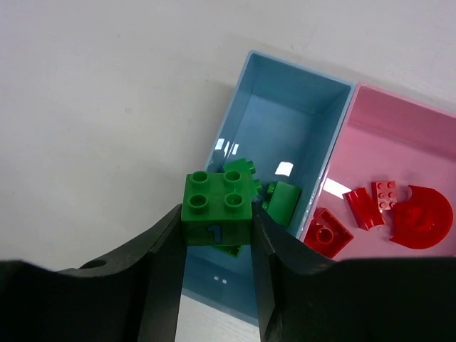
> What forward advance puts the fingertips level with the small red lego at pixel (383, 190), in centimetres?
roughly 5.5 cm
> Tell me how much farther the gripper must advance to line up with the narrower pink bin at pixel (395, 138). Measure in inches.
roughly 3.8 in
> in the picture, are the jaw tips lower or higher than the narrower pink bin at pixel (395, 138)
lower
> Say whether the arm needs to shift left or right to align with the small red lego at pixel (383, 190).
right
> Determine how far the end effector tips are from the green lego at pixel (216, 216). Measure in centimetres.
roughly 2.4 cm
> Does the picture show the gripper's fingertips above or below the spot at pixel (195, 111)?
below
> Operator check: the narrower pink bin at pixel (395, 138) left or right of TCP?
right
